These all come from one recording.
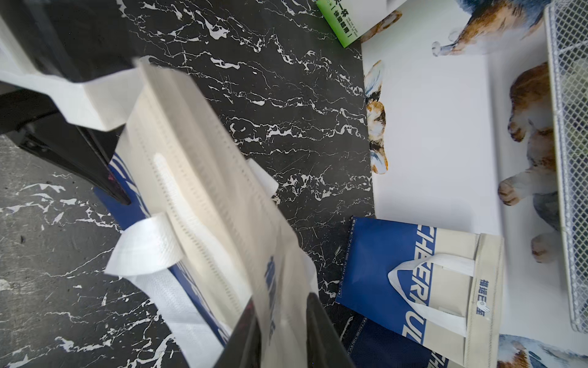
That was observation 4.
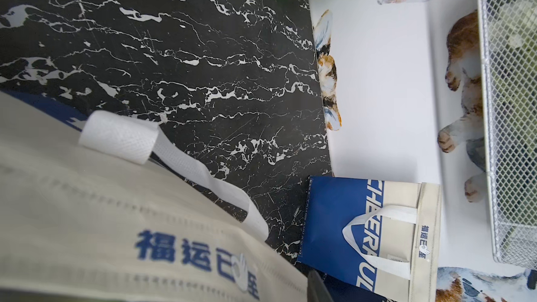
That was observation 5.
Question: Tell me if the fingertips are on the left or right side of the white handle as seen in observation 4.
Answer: left

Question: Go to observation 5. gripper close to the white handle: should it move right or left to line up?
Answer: right

